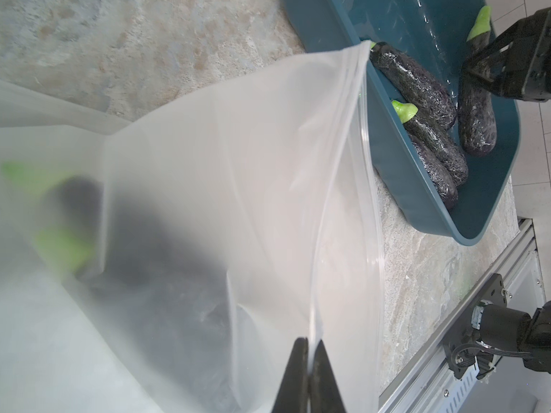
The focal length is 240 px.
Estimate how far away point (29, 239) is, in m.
0.14
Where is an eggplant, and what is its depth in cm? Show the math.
Location: (412, 80)
Opposite edges: (376, 44), (454, 122)
Apparent size = √((454 − 376)² + (122 − 44)²) = 110 px
Real size ≈ 14.2 cm
Distance from the camera = focal length × real size ÷ apparent size = 240 × 14.2 ÷ 110 = 31.0 cm
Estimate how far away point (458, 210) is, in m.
0.32
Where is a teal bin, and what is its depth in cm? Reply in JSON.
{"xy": [422, 19], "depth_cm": 33.7}
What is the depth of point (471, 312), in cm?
38.8
